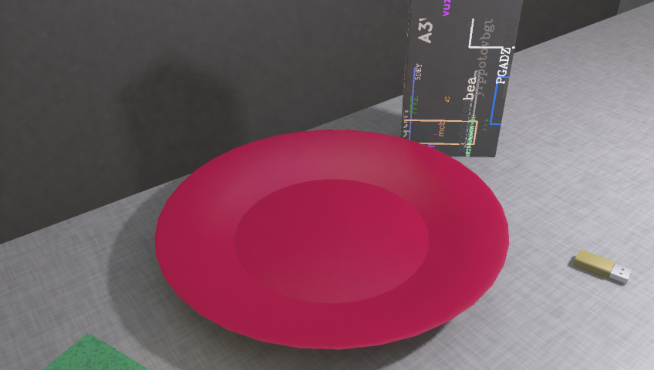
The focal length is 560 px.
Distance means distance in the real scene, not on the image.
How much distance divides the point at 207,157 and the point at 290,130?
0.14 meters

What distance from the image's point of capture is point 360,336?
33.1 cm

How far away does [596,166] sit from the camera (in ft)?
1.71

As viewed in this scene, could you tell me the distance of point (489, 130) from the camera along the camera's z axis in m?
0.52

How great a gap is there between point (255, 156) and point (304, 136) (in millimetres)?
53

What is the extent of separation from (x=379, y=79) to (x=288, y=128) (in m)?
0.18

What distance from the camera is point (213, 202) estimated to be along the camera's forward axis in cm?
46.2

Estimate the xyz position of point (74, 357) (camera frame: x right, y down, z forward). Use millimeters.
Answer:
(-135, 92, 298)

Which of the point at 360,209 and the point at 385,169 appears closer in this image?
the point at 360,209

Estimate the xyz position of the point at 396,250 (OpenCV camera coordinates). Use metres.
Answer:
(0.053, 0.050, 0.421)

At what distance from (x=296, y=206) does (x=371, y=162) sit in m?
0.09

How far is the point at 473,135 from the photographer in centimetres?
52.6

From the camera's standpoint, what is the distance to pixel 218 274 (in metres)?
0.39

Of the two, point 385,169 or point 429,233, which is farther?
point 385,169

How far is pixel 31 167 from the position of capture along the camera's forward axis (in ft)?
2.06

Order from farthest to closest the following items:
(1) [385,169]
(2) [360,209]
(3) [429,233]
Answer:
(1) [385,169] > (2) [360,209] > (3) [429,233]

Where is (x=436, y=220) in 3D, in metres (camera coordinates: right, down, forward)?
(0.088, 0.029, 0.446)

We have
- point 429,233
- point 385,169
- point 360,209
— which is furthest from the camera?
point 385,169

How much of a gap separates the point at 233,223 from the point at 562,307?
0.25 metres

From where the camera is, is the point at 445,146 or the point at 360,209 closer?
the point at 360,209

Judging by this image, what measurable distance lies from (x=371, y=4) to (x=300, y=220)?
0.48 m

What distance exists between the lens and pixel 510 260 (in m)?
0.41

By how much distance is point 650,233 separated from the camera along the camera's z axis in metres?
0.44
